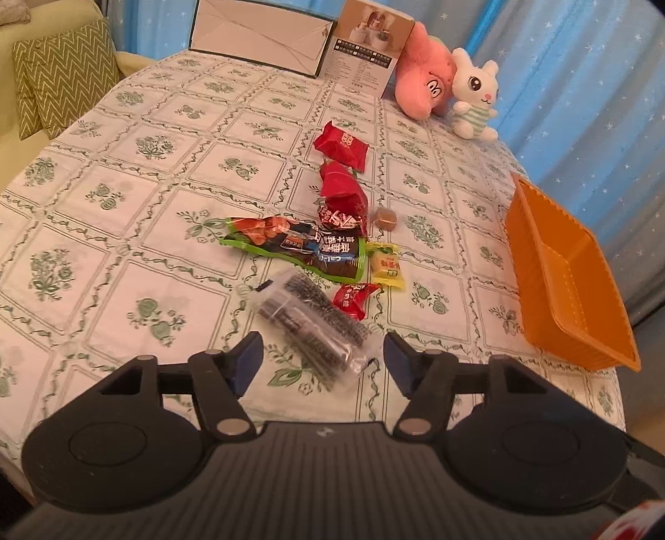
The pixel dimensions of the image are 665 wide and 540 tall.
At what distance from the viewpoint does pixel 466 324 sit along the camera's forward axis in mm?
258

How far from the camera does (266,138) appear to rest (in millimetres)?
339

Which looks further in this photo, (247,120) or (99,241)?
(247,120)

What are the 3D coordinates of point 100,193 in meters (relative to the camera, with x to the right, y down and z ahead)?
(-0.201, -0.063, 0.220)

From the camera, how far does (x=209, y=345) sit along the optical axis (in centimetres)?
18.2

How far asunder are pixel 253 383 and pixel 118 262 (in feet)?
0.432

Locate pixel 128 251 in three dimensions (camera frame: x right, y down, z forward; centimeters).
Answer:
(-14.8, -1.0, 20.0)

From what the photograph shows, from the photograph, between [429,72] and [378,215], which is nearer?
[378,215]

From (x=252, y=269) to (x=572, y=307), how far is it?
17.08 inches

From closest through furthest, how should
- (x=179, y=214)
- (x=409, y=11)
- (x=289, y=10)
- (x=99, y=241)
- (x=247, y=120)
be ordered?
(x=99, y=241)
(x=179, y=214)
(x=247, y=120)
(x=289, y=10)
(x=409, y=11)

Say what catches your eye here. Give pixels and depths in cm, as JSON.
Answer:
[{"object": "patterned tablecloth", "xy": [124, 216], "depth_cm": 21.6}, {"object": "pink plush", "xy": [423, 79], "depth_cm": 50.0}, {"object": "printed carton", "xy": [369, 45], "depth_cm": 46.8}, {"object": "white bunny plush", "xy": [474, 99], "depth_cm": 49.4}, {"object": "white box", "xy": [261, 37], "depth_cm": 45.3}, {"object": "yellow candy", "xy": [386, 266], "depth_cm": 25.4}]

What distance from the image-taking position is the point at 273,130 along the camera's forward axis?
0.353m

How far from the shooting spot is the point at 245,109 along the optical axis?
14.39 inches

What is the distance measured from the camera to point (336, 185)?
25.6cm

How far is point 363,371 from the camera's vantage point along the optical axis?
0.671 ft

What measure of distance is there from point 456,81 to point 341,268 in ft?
1.638

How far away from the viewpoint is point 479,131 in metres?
0.540

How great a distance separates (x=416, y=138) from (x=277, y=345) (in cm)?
40.9
